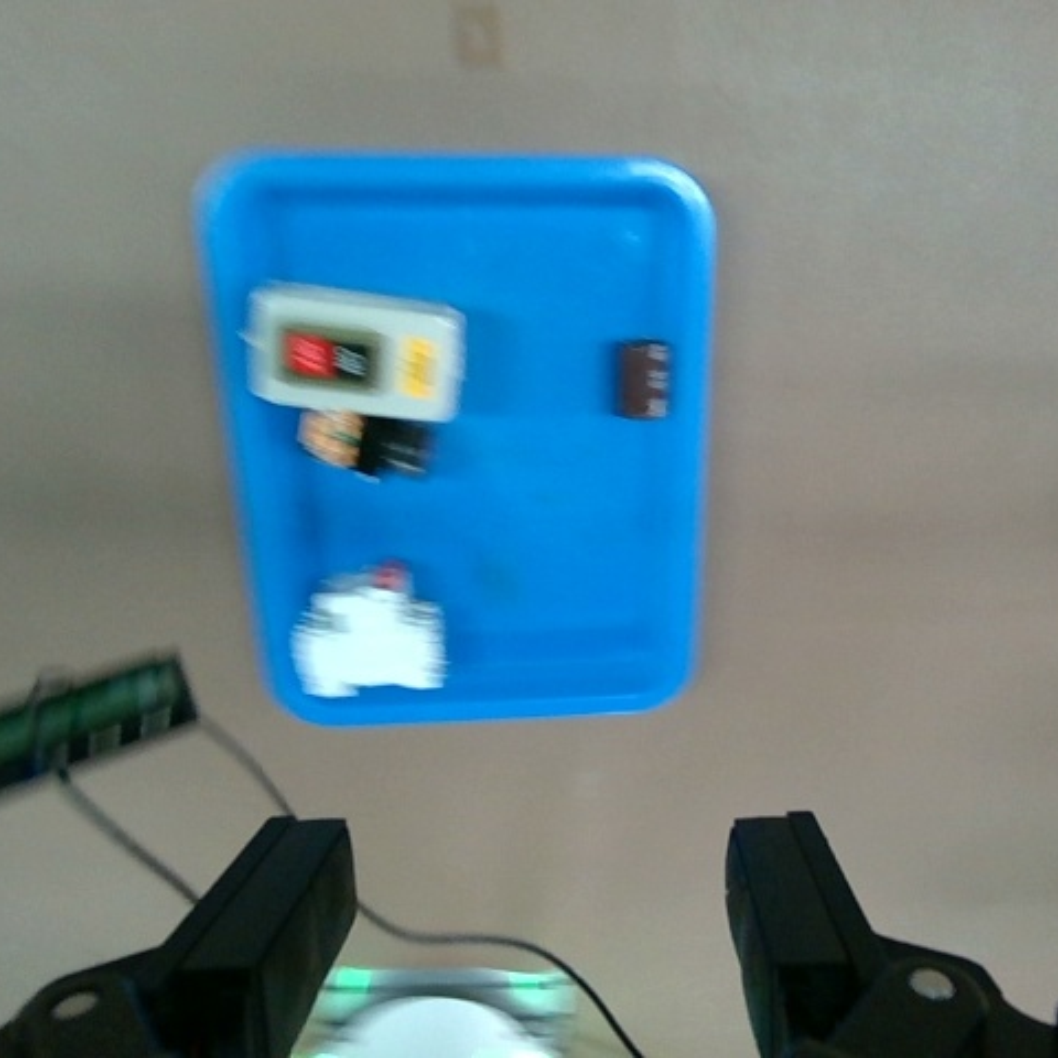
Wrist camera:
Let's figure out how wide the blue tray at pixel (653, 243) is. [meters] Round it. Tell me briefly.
The width across the blue tray at pixel (653, 243) works out to 0.27 meters.
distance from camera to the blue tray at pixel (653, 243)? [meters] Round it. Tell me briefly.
The camera is separated from the blue tray at pixel (653, 243) by 0.48 meters.
